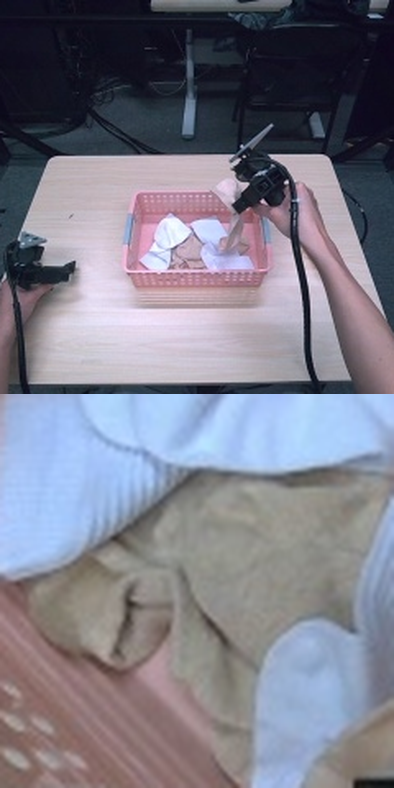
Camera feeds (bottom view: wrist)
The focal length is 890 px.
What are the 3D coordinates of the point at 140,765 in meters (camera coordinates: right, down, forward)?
(-0.017, 0.055, 0.286)

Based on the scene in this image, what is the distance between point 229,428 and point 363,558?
0.058 metres

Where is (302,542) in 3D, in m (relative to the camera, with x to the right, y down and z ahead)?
(0.032, -0.015, 0.269)

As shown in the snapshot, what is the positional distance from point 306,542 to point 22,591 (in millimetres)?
97

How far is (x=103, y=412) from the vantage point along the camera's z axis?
297 millimetres

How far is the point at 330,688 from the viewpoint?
0.809ft

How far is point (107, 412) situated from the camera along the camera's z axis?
297 millimetres

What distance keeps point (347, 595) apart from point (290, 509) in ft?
0.109

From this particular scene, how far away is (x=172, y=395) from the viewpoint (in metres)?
0.283

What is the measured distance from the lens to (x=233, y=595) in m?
0.267

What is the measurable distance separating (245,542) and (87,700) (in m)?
0.074

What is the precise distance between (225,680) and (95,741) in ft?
0.162

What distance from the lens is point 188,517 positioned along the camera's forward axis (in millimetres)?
291

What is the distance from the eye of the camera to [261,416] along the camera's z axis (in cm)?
28.0

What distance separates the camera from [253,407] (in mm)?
282

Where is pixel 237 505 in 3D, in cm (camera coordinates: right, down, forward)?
(1.4, -2.6, 28.3)

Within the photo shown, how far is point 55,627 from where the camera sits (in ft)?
0.975
